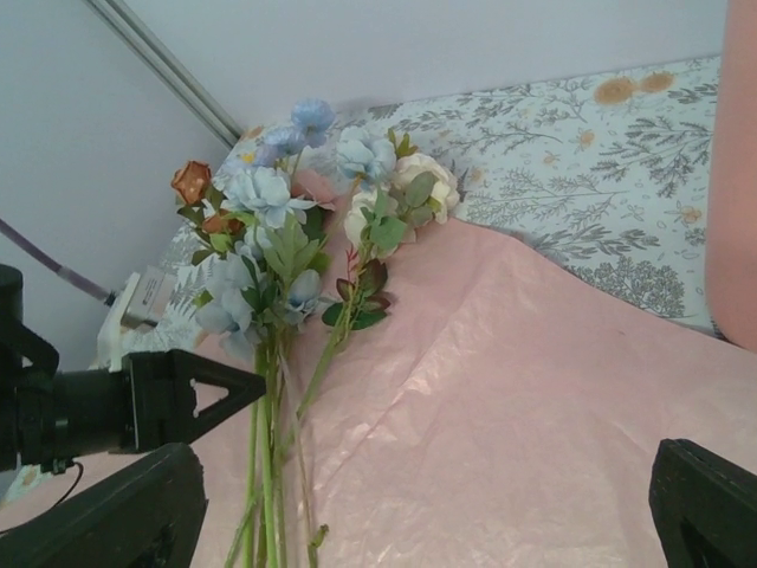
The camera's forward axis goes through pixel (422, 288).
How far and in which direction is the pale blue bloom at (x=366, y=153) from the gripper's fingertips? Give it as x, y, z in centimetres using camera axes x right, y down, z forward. (-5.4, -15.9, 37.4)
